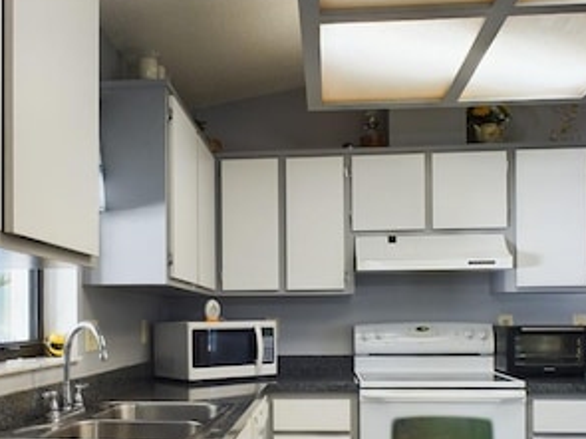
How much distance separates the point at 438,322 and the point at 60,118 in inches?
106

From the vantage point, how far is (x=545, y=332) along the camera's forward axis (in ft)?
10.4

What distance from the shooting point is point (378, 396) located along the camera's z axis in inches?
115

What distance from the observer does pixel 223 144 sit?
12.8 feet

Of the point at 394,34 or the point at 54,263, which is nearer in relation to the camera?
the point at 54,263

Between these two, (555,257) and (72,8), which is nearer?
(72,8)

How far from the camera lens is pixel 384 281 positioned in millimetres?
3645

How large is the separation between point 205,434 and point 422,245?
76.2 inches

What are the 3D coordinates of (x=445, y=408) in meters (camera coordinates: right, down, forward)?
(0.70, 0.88, 2.91)

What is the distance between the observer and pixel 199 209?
303 centimetres

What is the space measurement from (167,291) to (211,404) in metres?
0.89

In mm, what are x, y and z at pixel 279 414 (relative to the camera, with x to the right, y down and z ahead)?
(-69, 937, 2972)

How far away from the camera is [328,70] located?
2331 mm

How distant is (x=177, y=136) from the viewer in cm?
265

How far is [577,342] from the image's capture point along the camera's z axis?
3.15 metres

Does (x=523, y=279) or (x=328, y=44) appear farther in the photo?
(x=523, y=279)

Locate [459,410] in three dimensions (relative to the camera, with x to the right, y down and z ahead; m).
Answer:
(0.76, 0.89, 2.91)

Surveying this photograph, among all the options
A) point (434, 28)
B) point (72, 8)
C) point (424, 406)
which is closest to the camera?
point (72, 8)

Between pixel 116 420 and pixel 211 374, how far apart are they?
90 centimetres

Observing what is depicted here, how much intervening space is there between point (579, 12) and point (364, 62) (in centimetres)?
66

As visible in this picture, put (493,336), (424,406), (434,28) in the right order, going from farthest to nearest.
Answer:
(493,336)
(424,406)
(434,28)

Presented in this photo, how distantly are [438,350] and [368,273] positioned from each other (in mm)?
573

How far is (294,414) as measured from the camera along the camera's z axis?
2.97 m
